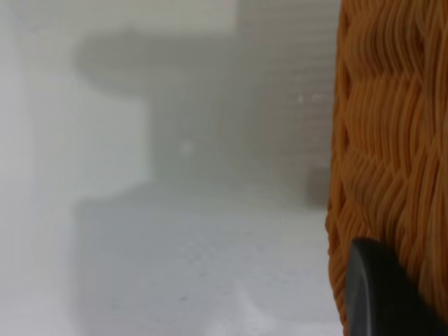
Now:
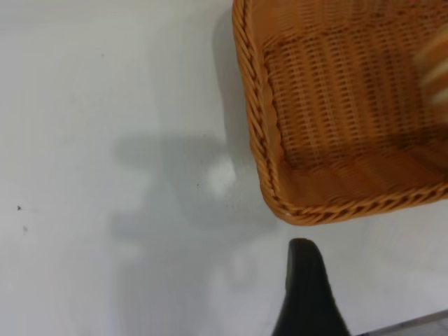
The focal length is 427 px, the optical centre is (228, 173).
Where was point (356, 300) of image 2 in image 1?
out of view
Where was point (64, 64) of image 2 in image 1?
out of view
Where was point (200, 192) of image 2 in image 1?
[194, 304]
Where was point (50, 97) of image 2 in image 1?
out of view
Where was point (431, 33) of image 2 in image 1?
out of view
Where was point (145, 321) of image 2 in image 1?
out of view
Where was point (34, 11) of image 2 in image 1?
out of view
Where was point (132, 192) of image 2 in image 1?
[70, 291]
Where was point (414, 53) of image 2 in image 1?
out of view
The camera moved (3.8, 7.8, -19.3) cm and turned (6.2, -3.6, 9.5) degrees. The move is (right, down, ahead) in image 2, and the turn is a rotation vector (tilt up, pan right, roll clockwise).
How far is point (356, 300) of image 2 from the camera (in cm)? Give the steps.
Match in image 1: out of view, so can't triangulate
Depth by eye ≈ 43.5 cm
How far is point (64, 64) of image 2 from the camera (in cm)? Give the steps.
Match in image 1: out of view, so can't triangulate
Depth by eye ≈ 40.1 cm
